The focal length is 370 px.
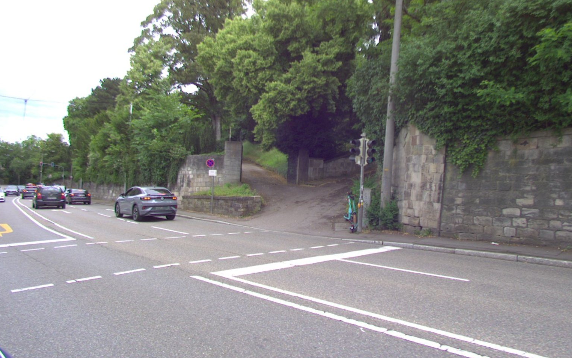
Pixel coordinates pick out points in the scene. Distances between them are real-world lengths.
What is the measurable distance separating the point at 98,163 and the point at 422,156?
134 feet

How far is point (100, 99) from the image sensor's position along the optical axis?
80.9m

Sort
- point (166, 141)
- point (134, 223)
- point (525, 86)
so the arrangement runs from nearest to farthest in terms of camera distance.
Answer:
1. point (525, 86)
2. point (134, 223)
3. point (166, 141)

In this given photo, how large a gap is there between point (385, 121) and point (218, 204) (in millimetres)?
10642

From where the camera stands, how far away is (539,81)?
371 inches

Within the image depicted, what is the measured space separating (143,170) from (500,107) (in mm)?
26339

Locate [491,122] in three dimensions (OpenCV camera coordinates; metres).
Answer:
(5.73, -1.53, 10.16)

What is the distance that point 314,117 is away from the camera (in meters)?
26.4

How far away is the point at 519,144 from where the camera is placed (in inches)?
388

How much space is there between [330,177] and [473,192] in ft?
50.7

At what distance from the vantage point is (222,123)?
188 ft

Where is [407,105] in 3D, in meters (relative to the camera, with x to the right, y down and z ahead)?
(4.14, -2.42, 12.55)

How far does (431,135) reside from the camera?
1152 cm

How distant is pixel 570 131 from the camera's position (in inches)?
356

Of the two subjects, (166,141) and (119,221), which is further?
(166,141)

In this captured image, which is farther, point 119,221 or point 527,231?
point 119,221

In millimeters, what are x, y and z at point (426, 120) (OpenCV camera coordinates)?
(4420, -1771, 11552)

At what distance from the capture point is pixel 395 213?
12.7m

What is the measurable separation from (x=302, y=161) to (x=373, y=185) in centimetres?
888

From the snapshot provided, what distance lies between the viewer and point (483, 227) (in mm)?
10286

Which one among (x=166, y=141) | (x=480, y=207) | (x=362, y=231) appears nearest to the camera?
(x=480, y=207)

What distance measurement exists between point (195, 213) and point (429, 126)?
14736 mm

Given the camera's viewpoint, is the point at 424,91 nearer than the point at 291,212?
Yes
